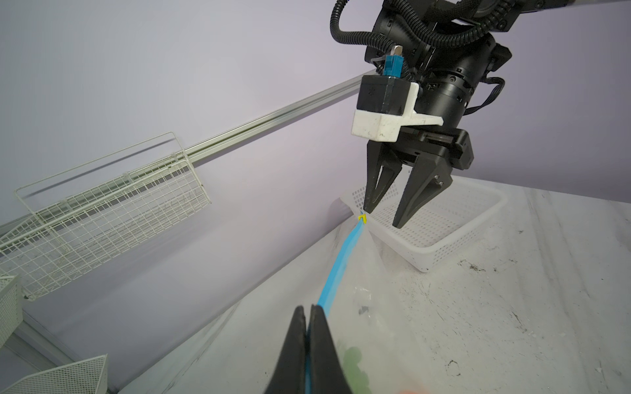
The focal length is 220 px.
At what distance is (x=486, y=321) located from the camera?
39.2 cm

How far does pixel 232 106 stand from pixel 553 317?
71.9 cm

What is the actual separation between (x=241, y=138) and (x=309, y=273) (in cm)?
38.2

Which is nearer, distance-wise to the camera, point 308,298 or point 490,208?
point 490,208

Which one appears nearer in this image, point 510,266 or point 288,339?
point 288,339

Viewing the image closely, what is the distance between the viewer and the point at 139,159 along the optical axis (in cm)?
45.6

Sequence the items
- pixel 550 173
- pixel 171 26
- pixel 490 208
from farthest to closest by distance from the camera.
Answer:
pixel 550 173
pixel 490 208
pixel 171 26

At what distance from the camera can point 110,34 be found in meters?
0.393

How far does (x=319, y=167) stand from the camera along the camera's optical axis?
2.324 feet

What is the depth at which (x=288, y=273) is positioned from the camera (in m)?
0.648

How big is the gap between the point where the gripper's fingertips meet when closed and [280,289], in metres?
0.556

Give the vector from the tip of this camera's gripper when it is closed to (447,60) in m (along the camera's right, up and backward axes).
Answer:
(0.143, 0.179, -0.135)

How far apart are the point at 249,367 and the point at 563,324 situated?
1.823 ft

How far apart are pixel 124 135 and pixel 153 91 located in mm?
99

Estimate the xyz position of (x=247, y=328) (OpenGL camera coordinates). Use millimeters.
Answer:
(-150, -307, -538)

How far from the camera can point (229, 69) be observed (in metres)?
0.505

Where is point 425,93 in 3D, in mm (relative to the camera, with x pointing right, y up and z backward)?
(123, 100, -236)

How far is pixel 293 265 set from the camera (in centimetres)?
67.2

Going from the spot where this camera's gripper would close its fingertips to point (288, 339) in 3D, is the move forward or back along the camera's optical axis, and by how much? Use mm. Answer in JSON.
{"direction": "back", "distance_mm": 20}

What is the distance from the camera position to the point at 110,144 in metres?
0.428

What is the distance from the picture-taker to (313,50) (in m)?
0.604

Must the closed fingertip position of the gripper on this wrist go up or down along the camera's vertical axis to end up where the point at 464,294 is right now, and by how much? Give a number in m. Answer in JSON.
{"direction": "down", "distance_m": 0.137}

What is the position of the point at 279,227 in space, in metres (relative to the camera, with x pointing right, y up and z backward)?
(-0.091, -0.097, -0.680)

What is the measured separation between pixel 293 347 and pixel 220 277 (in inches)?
24.46

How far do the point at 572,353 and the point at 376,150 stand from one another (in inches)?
16.27

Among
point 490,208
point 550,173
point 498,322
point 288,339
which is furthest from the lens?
point 550,173

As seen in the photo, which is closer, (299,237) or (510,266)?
(510,266)
